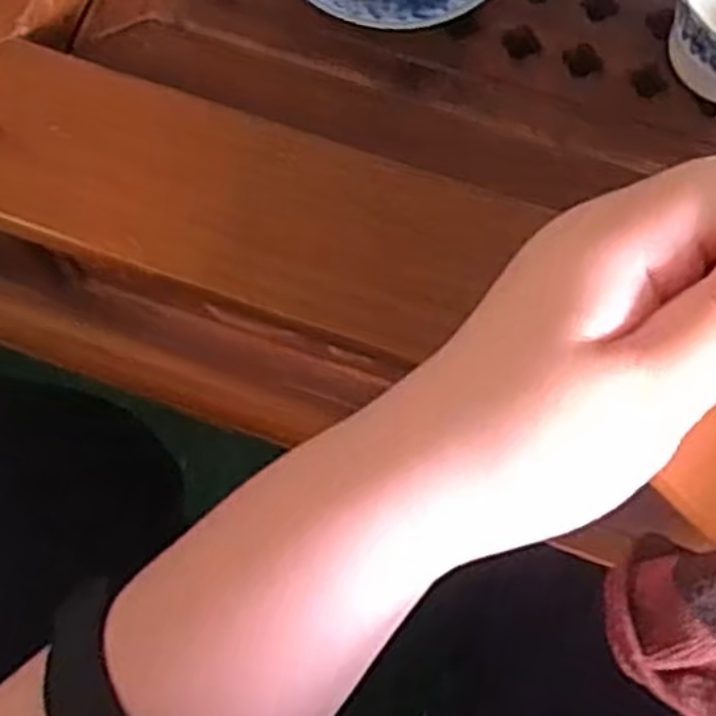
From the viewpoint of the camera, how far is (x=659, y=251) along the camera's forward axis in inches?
8.97

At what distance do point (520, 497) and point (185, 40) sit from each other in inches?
9.69

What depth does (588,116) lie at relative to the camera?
1.243 feet

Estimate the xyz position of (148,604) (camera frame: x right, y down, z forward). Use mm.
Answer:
(-61, 70, 278)

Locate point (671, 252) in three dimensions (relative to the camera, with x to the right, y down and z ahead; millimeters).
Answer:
(77, -27, 228)

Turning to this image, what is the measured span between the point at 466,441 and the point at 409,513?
24 mm

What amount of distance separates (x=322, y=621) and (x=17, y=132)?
0.673 ft

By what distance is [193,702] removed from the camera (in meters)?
0.260

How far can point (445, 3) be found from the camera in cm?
37.1

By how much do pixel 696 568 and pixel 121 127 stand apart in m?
0.240

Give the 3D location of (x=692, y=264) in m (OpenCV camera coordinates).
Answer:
(0.083, -0.024, 0.230)

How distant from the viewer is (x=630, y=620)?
273 millimetres

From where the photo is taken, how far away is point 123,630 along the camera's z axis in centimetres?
27.6

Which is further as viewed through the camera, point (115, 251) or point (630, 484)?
point (115, 251)

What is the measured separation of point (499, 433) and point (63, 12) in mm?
257

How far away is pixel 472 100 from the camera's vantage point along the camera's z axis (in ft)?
1.234

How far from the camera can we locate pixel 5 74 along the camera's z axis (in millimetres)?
333

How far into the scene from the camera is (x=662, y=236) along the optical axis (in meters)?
0.228

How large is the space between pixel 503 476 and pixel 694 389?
0.166 ft
